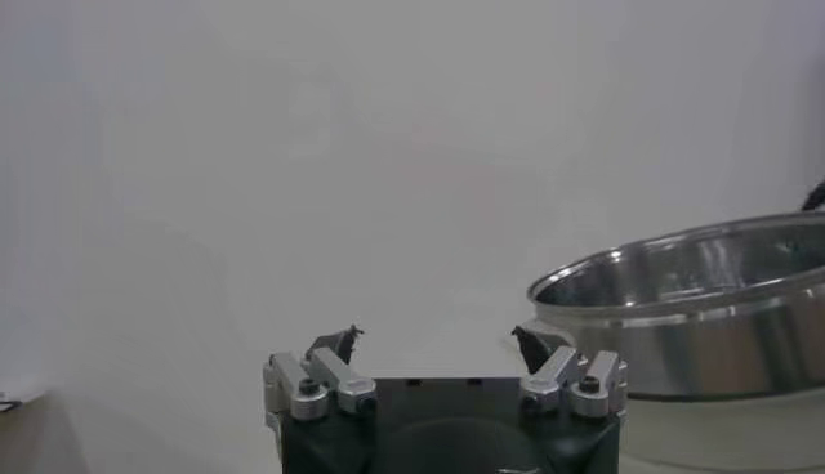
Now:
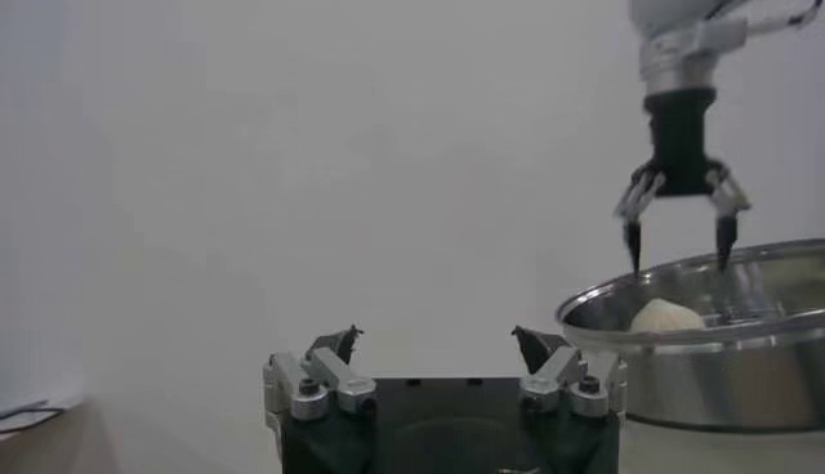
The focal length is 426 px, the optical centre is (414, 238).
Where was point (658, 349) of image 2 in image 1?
[625, 323]
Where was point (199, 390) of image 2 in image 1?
[168, 380]
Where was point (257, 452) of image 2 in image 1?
[230, 440]
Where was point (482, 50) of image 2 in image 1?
[454, 30]
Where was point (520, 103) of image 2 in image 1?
[492, 84]
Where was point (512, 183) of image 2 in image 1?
[485, 165]
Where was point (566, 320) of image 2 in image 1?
[538, 298]
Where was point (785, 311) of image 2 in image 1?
[746, 285]
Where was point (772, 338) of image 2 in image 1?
[732, 308]
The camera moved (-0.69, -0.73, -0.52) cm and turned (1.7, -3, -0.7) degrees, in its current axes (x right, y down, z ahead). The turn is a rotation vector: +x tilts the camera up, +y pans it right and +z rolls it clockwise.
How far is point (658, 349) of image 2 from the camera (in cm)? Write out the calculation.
In image 1: (625, 323)
Lens distortion: small
Corrected for the turn = (625, 323) rotated by (-1.7, 3, 0.7) degrees = (654, 342)
Parallax in y = 342 − 349 = -7 px, too small to triangulate
Estimated depth ≈ 30.7 cm
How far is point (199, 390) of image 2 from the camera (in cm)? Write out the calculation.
In image 1: (168, 380)
Lens distortion: small
Corrected for the turn = (168, 380) rotated by (-1.7, 3, 0.7) degrees = (193, 387)
Parallax in x = 193 − 199 = -6 px, too small to triangulate
Estimated depth ≈ 65.0 cm
